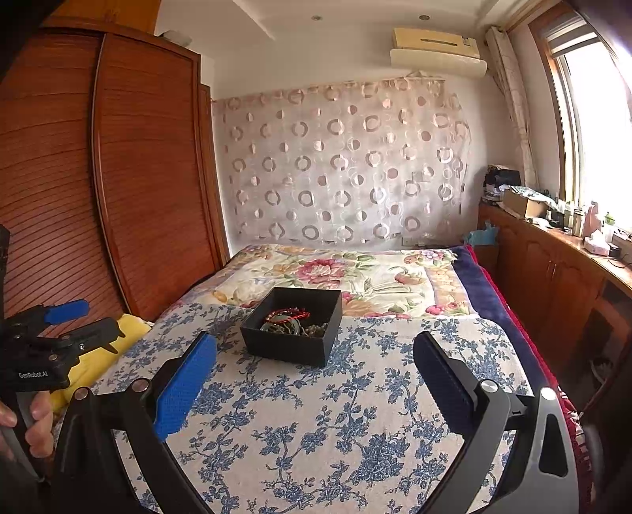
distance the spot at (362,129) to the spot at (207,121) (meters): 1.46
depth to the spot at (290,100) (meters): 1.82
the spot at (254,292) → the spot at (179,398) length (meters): 1.09
